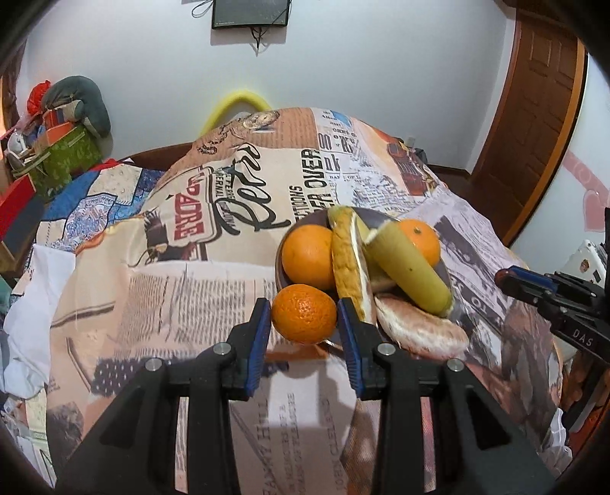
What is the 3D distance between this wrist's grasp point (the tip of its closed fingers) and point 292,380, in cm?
7.7

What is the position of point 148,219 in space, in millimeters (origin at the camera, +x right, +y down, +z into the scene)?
(-206, -35, 255)

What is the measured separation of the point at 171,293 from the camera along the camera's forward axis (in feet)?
0.629

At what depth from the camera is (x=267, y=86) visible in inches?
44.51

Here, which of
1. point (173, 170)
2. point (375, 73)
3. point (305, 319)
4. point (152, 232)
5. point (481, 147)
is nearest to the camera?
point (305, 319)

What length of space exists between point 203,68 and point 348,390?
58.46 inches

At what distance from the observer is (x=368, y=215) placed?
11.70 inches

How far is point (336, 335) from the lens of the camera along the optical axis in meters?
0.178

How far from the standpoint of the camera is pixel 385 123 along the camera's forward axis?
1.465m

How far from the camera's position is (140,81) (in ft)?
2.766

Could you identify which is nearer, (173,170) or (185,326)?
(185,326)

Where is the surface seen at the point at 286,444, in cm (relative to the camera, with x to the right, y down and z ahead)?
(-1.4, 14.0, 12.0)

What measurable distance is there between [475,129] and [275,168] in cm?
224.1

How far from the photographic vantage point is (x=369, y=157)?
511 mm

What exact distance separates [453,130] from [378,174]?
71.95 inches

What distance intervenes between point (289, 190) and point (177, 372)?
36.2cm

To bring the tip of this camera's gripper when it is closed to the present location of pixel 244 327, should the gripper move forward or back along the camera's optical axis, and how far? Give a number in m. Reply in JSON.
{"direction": "back", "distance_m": 0.037}

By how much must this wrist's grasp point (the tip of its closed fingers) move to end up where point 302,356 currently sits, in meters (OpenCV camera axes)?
(-0.002, 0.056, 0.047)

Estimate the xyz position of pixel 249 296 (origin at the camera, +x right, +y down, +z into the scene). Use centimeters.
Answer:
(-5.2, 4.6, 20.8)

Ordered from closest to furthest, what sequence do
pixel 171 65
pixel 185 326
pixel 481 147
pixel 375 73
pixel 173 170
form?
pixel 185 326 → pixel 173 170 → pixel 171 65 → pixel 375 73 → pixel 481 147

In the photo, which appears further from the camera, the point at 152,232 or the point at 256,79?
the point at 256,79

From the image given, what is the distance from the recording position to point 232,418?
0.423 ft

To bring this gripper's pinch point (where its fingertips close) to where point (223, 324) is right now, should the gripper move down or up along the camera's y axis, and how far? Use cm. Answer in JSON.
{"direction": "down", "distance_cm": 3.3}

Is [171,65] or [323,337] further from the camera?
[171,65]

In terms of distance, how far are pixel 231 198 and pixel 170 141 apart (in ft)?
4.159

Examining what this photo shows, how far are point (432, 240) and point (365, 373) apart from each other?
0.638 ft

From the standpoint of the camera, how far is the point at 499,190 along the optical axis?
1.527 m
